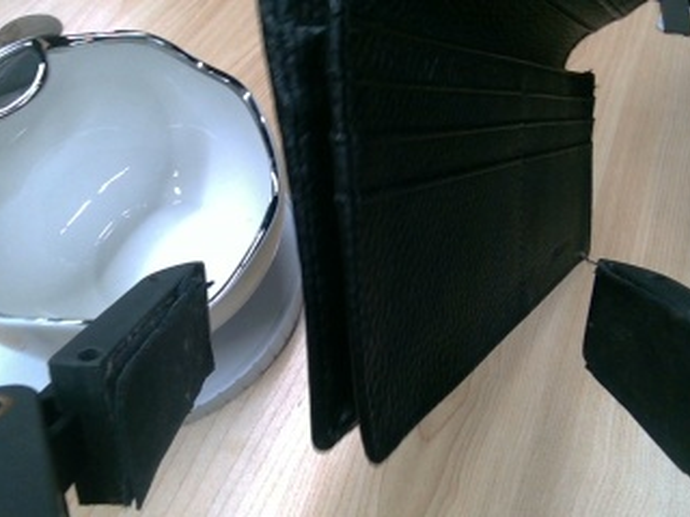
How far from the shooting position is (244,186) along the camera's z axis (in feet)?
0.736

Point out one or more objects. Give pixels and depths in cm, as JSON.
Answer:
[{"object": "white bowl", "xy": [93, 203], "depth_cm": 23.5}]

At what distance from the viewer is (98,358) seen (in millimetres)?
64

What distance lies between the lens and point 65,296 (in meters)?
0.218

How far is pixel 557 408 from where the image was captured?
217 mm

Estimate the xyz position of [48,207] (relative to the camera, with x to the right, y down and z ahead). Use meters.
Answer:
(-0.135, -0.023, 0.213)

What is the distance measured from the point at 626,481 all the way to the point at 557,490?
31 millimetres

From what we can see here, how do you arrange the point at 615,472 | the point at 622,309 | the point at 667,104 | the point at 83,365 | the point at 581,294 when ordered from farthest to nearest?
the point at 667,104, the point at 581,294, the point at 615,472, the point at 622,309, the point at 83,365

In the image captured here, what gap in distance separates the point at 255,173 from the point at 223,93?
3.6cm

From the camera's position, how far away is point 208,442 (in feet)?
0.694

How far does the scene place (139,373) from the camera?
2.76 inches

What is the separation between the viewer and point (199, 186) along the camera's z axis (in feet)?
0.824

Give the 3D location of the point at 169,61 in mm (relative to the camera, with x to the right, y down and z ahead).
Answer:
(-76, -85, 201)

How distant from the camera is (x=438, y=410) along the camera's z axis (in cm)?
21.7

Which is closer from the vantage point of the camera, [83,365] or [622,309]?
[83,365]

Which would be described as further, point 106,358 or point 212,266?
point 212,266

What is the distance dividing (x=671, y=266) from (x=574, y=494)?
136 millimetres
